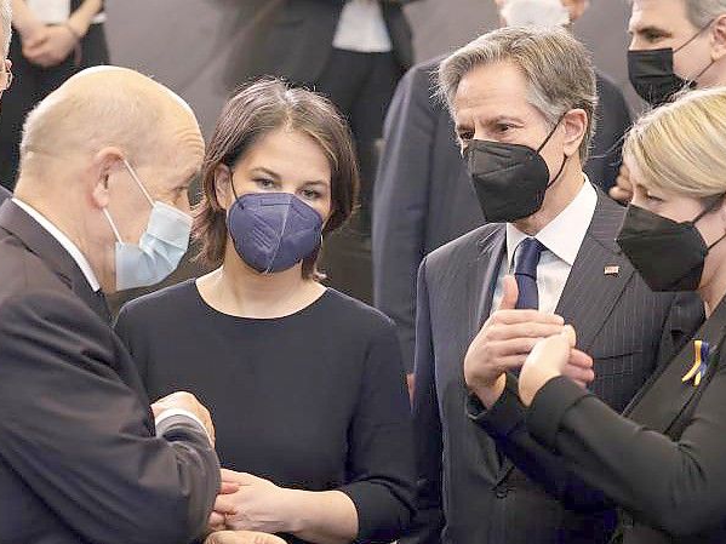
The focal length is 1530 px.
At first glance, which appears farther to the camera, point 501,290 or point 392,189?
point 392,189

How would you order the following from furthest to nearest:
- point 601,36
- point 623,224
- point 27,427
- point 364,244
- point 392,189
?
point 601,36 → point 364,244 → point 392,189 → point 623,224 → point 27,427

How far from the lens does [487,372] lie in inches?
120

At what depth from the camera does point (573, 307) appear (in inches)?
128

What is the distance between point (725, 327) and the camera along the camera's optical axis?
9.36 ft

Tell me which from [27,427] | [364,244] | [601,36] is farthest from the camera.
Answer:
[601,36]

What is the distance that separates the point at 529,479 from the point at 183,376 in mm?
761

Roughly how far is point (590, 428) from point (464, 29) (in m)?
4.80

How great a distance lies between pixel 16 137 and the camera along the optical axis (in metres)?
5.46

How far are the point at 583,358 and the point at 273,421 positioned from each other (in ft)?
2.21

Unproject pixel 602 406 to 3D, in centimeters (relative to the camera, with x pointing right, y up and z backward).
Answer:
(44, -24, -278)

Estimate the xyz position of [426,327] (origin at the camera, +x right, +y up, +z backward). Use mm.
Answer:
(144, -128, -3509)

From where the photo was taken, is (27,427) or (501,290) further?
(501,290)

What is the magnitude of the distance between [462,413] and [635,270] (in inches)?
19.1

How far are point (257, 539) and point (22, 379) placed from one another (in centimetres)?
70

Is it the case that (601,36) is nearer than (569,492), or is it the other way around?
(569,492)

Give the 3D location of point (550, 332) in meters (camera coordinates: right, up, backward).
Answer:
(0.36, -0.12, -2.96)

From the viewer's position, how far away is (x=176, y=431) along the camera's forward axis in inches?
109

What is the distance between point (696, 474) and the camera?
269 centimetres

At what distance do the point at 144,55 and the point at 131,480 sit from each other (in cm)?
490

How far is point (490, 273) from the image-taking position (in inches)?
134

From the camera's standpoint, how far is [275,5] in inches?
236

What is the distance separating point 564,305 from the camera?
325cm
